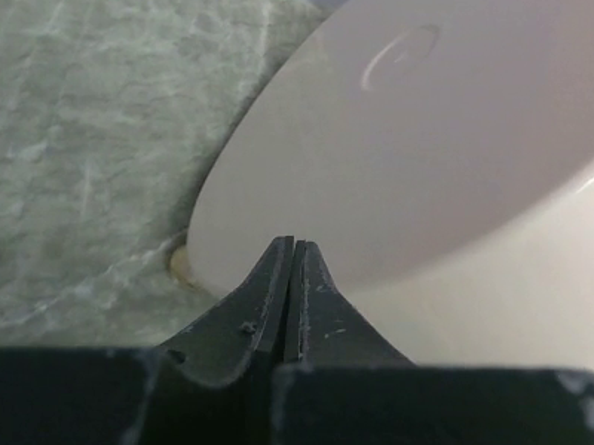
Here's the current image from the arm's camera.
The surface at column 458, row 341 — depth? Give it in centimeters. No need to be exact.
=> Approximately 15 cm.
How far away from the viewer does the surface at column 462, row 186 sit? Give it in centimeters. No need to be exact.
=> Approximately 15 cm.
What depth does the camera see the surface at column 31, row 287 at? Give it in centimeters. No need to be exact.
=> Approximately 26 cm.
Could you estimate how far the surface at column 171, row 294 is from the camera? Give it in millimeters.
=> Approximately 300 mm.
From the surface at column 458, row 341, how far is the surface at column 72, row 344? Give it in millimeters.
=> Approximately 185 mm.
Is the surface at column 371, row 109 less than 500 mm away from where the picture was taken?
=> Yes.
